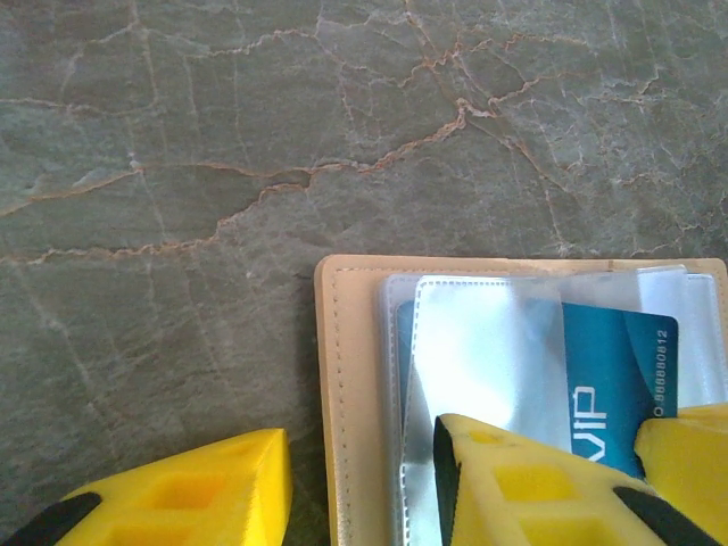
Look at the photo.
The spot at pixel column 148, row 160 to the spot at pixel column 115, row 494, how far? Measure in centimetres. A rough figure will do. 6 centimeters.
Is the distance from the camera to the spot at pixel column 115, row 494 smaller than the distance from the camera to the spot at pixel column 66, row 25? Yes.
Which object has the greater depth, the spot at pixel column 576, row 394 or the spot at pixel column 148, row 160? The spot at pixel column 576, row 394.
How far is the spot at pixel column 397, row 251 from where the picture was taken? Measure in centimetres. A rough figure will do. 11 centimeters.
From this vantage point, how far off is the spot at pixel column 692, row 240? Measure in centimetres. A rough figure will do. 17 centimeters.
What's the depth of the spot at pixel column 298, row 304 in this frame? Measure in centimetres. A rough figure will do. 10 centimeters.
